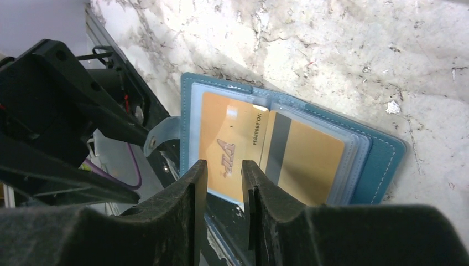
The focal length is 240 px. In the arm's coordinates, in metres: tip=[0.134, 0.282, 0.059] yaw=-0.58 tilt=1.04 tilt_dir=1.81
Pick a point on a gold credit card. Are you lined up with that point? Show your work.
Gold credit card: pixel (233, 122)
Going straight down, the gripper lands at: (264, 152)
Offset right in the image ≈ -0.023 m
Offset up in the image ≈ 0.019 m
Image right, in the arm's axes = (cos(yaw), sin(yaw)) = (cos(-0.58), sin(-0.58)) = (0.836, -0.548)
Image up, in the arm's axes = (-sin(yaw), cos(yaw)) = (0.548, 0.836)
Move = offset right × image right + offset up × image up = -0.023 × (0.836, -0.548) + 0.019 × (0.548, 0.836) = (-0.009, 0.028) m
New position = tip + move = (0.134, 0.282) + (-0.009, 0.028) = (0.125, 0.310) m
Length of the move = √((-0.009)² + 0.028²) = 0.029 m
Lined up (within 0.02 m)? 0.029 ≥ 0.02, so no
